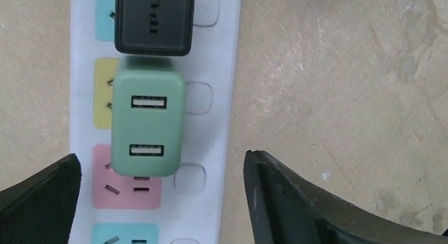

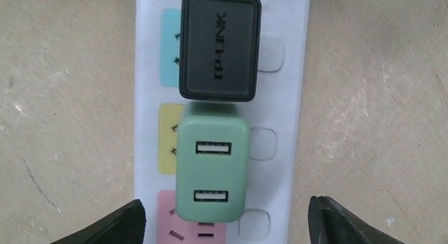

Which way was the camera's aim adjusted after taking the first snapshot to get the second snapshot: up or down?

up

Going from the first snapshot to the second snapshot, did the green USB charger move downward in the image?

yes

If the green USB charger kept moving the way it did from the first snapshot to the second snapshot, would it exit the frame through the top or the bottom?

the bottom

